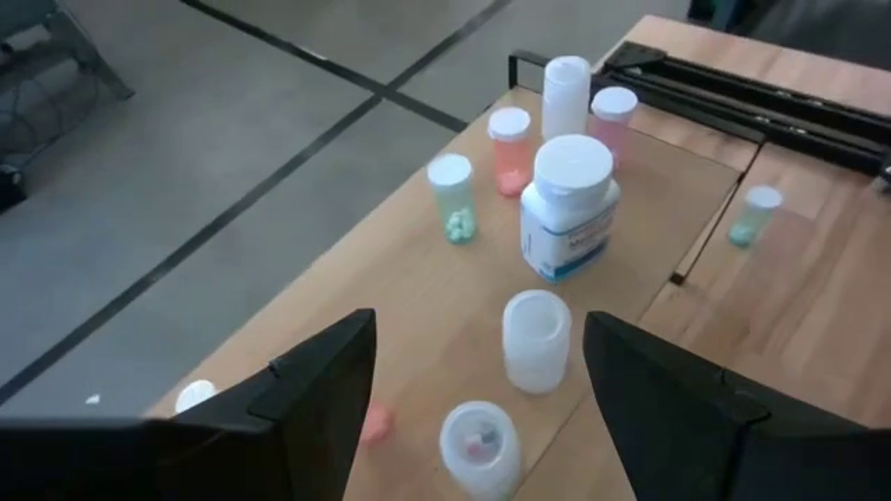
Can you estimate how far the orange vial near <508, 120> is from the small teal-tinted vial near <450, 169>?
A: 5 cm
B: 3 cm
A
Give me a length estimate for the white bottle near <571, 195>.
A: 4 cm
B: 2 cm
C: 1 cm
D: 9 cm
D
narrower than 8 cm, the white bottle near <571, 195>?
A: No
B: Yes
B
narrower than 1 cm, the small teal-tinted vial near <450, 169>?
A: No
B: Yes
A
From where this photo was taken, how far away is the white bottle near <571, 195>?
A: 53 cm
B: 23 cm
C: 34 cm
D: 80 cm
B
